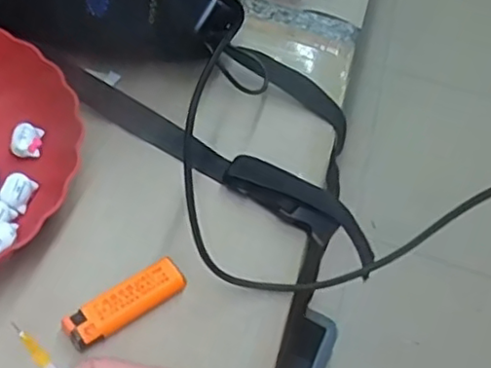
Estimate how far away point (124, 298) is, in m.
0.392
